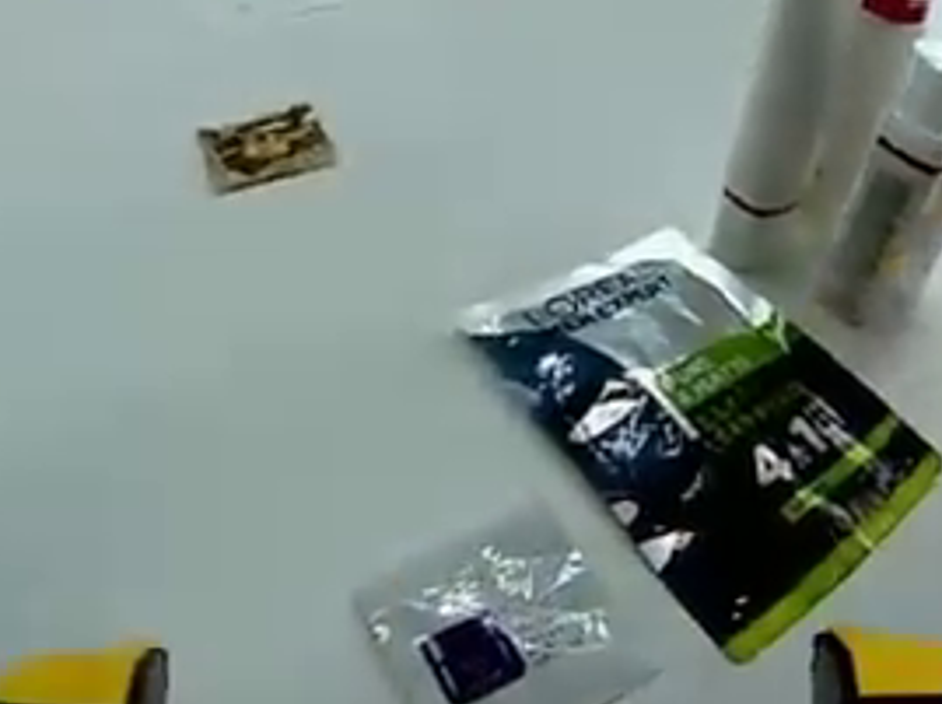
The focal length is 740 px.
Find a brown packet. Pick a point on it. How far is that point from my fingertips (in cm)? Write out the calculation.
Where the fingertips would meet: pixel (442, 592), depth ≈ 12.4 cm
Brown packet: pixel (271, 148), depth ≈ 36.8 cm
Ahead = object depth - fingertip depth = 36.8 - 12.4 = 24.4 cm
Right of the fingertips ≈ -9.3 cm
Down from the fingertips ≈ -13.3 cm
Total distance = √(ahead² + right² + down²) = √(24.4² + (-9.3)² + (-13.3)²) = 29.3 cm
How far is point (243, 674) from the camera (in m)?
0.178
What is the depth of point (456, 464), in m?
0.234
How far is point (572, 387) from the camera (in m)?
0.255
